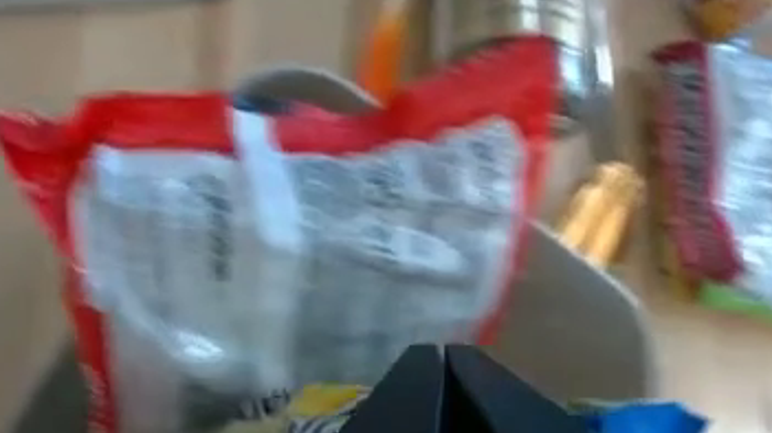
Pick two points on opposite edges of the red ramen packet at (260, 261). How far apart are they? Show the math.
Physical size ≈ 10.1 cm
Edges: (71, 312), (536, 187)
Size in pixels = √((536 - 71)² + (312 - 187)²) = 482 px
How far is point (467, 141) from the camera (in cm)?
15.4
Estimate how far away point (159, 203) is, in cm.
13.0
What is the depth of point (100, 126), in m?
0.130
